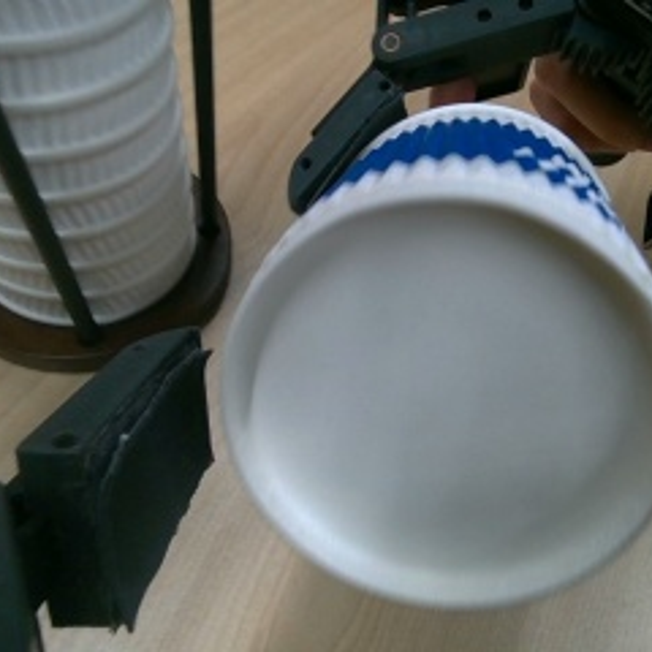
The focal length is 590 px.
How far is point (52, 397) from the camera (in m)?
0.201
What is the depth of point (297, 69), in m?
0.332
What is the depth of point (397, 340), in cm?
6.7
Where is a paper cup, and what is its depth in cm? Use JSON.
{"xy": [457, 378], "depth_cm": 6.8}
